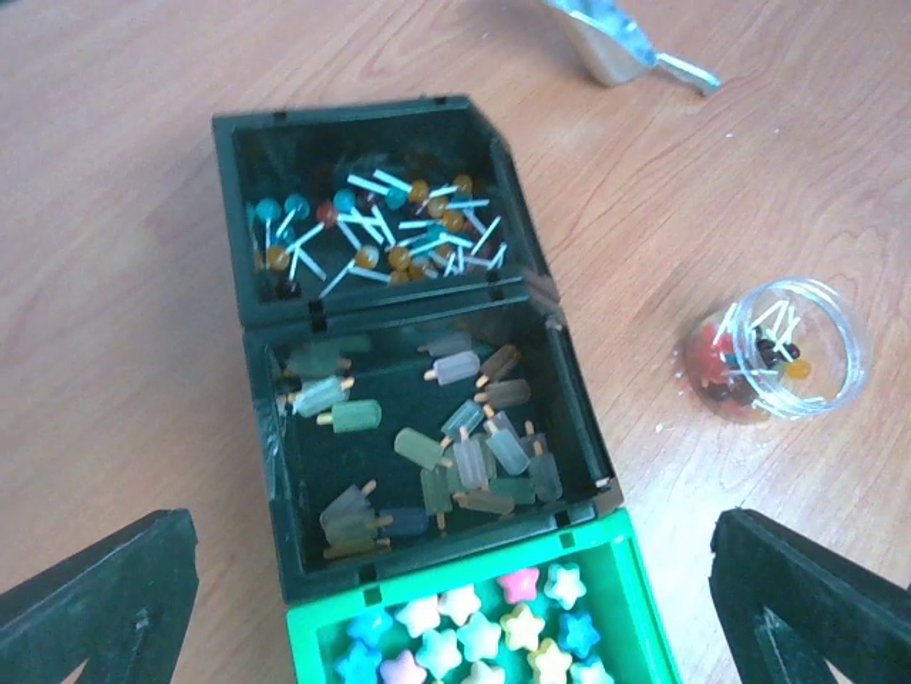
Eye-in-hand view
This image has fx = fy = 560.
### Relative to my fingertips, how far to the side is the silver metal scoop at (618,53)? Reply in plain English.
The sideways correction needed to align the end effector with the silver metal scoop at (618,53) is 120 millimeters right.

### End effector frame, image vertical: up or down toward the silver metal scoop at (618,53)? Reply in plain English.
For the jaws to point directly at the silver metal scoop at (618,53), the camera frame direction is up.

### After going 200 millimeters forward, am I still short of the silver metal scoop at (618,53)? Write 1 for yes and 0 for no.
1

